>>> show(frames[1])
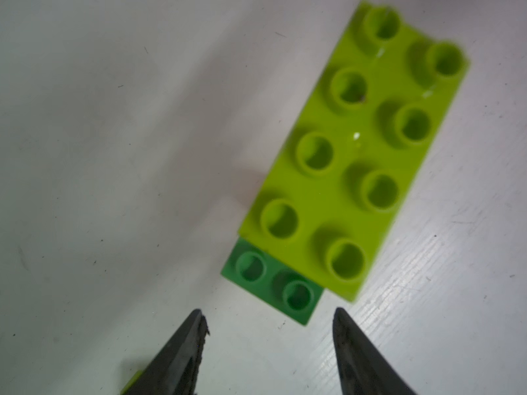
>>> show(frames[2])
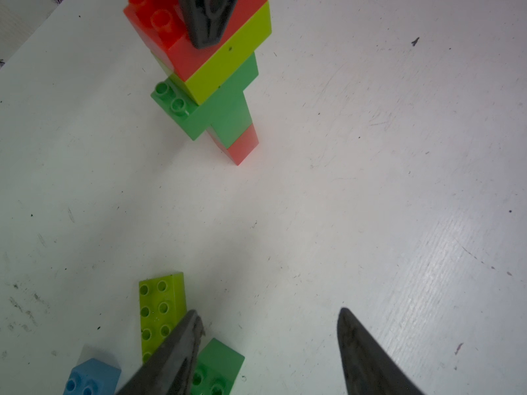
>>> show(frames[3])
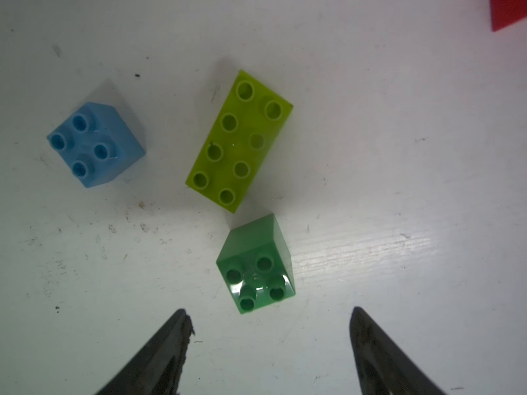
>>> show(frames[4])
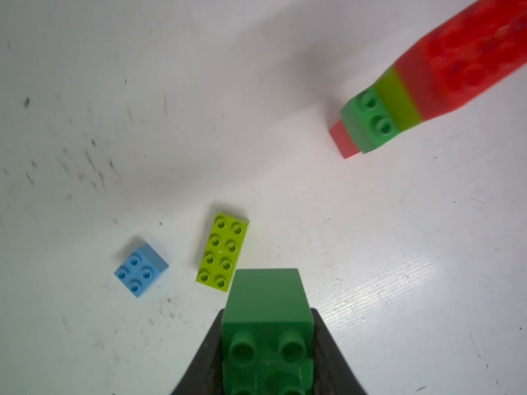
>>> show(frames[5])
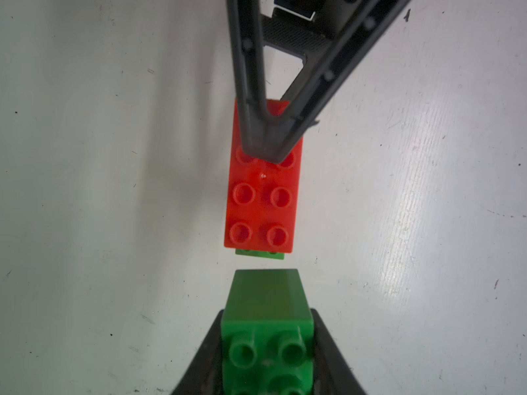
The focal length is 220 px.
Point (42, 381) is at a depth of 0.270m.
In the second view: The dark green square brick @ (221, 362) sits 0.168m from the camera.
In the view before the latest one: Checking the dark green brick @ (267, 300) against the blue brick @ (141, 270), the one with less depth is the dark green brick.
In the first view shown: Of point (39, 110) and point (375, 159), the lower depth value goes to point (375, 159).
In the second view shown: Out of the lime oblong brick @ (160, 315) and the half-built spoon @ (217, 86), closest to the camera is the half-built spoon.
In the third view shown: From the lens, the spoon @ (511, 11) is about 0.104m away.
